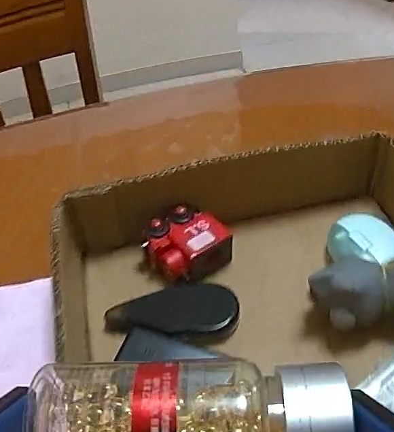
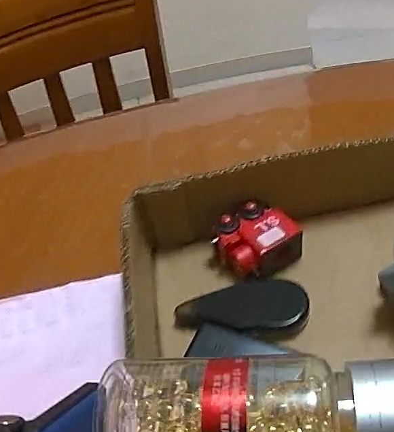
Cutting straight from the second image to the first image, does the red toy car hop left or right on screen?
left
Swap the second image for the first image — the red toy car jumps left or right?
left
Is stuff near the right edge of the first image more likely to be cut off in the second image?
yes
